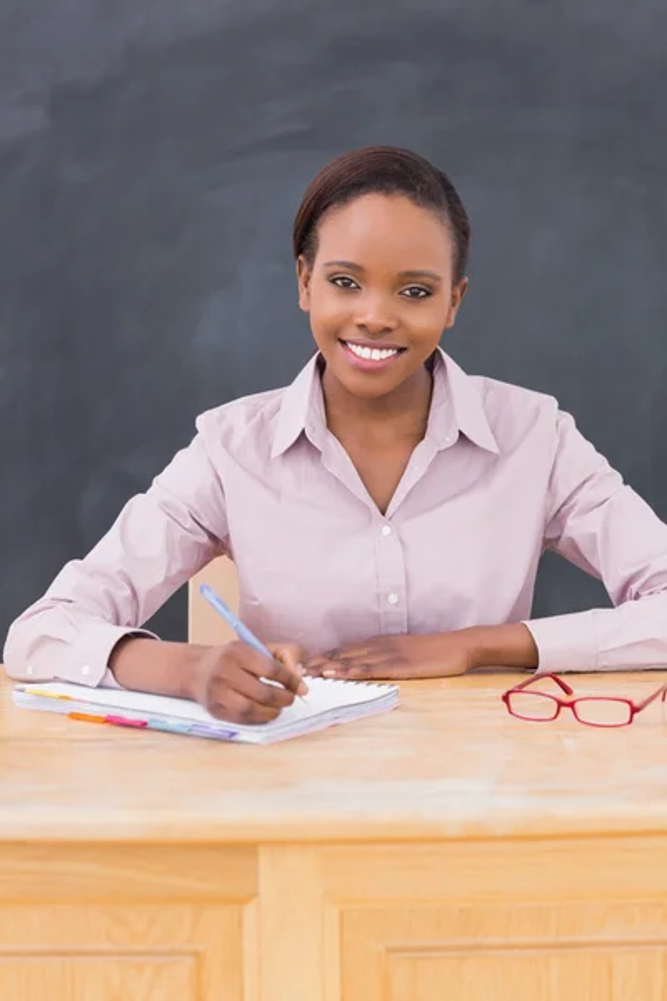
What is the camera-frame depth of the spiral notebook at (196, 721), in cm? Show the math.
Edge pixels: (16, 704), (397, 702)
Real size across the line of sight ≈ 29.9 cm
Size in pixels = √((397 - 16)² + (704 - 702)²) = 381 px
Focal length ≈ 2150 px
Distance = focal length · real size / size in pixels = 2150 · 29.9 / 381 = 168.7 cm
